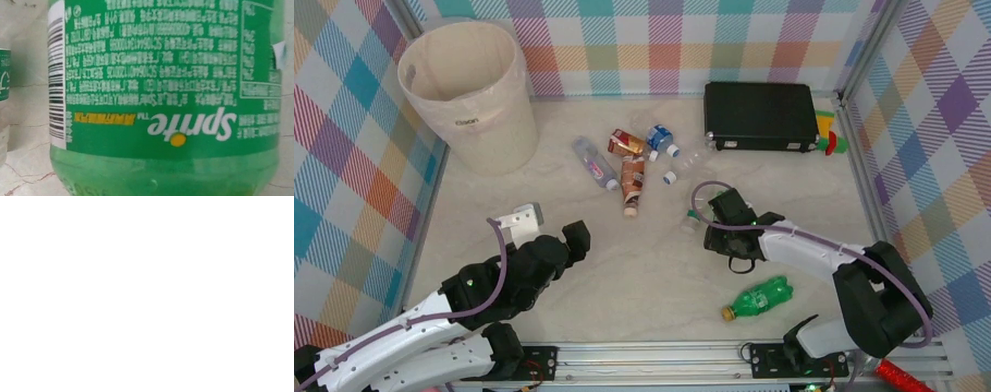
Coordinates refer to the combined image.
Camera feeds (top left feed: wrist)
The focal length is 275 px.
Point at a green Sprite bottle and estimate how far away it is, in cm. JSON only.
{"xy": [166, 105], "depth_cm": 5.7}
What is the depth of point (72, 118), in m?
0.065
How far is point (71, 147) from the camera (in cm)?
6.6
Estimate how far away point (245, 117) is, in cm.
6.2
